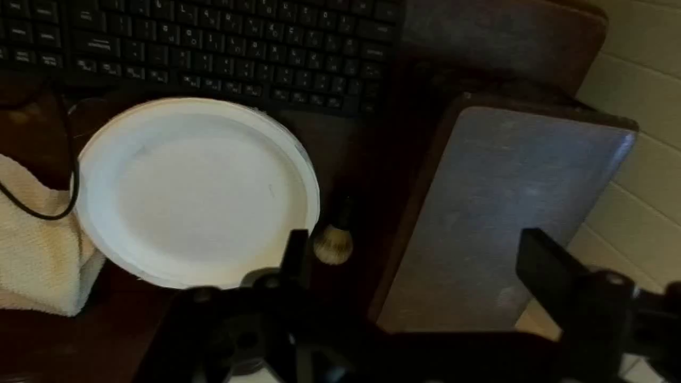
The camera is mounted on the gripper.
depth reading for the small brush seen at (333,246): 475 mm.
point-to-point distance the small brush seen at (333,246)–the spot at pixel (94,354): 388 mm.
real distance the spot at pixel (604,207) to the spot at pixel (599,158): 257 mm.
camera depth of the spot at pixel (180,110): 373 mm.
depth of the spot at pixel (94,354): 556 mm.
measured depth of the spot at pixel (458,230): 440 mm.
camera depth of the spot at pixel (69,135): 381 mm.
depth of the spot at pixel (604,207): 638 mm.
